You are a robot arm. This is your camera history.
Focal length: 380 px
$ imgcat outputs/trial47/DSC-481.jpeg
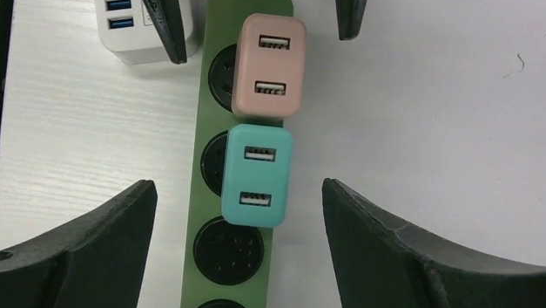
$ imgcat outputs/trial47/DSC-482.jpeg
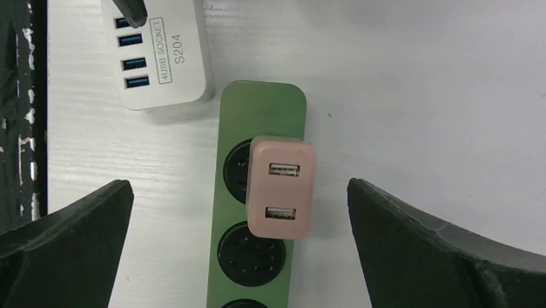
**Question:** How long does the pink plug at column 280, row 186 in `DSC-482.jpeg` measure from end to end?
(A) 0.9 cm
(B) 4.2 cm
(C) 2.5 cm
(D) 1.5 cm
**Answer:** B

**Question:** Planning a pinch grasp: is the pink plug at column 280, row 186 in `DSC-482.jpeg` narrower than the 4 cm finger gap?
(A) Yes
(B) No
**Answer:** A

